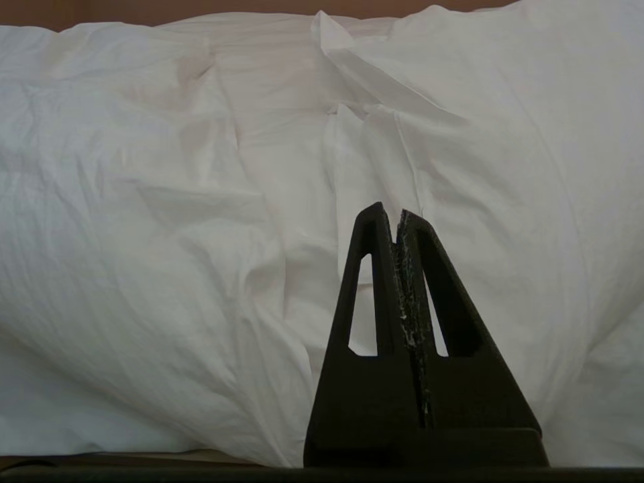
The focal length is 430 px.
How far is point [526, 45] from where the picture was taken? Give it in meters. About 0.393 m.
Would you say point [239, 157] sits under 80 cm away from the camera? Yes.
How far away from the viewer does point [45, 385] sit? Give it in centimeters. About 47.9 cm.
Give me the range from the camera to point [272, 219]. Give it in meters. About 0.369 m.
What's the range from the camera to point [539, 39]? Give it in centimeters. About 40.0 cm.
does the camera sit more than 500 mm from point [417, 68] No.
